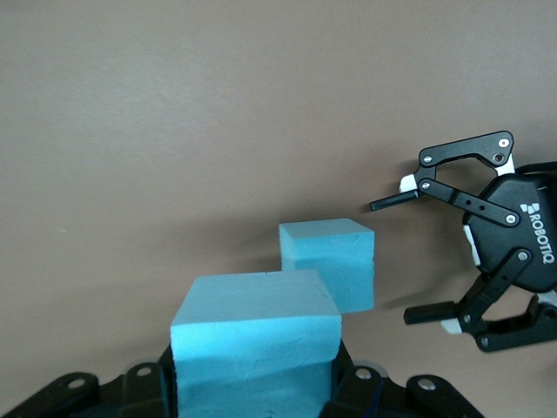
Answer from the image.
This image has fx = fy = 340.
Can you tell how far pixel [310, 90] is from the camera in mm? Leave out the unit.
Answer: 276
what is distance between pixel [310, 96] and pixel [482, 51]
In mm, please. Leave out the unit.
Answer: 159
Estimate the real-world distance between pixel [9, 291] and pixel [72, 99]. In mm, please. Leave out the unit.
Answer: 159
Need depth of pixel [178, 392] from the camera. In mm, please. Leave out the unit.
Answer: 117
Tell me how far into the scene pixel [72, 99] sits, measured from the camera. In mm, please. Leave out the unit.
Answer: 251
